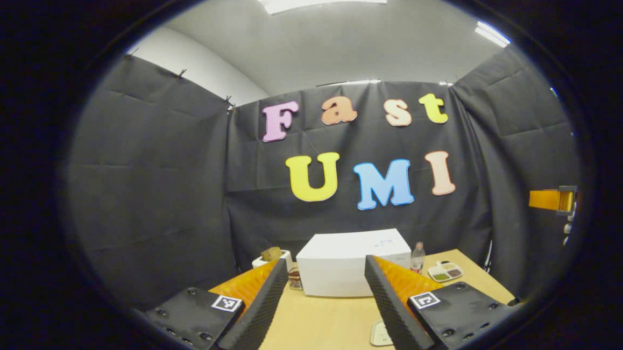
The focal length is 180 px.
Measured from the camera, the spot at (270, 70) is 7.7 feet away.
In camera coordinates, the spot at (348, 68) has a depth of 7.3 feet.
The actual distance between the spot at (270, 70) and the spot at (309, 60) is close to 2.2 feet.
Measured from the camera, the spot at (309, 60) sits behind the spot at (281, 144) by 3.1 feet.
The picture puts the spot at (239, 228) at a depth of 3.6 feet.
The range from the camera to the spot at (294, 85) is 9.0 feet.
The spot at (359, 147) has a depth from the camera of 3.5 feet.
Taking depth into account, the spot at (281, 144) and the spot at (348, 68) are 7.0 feet apart.
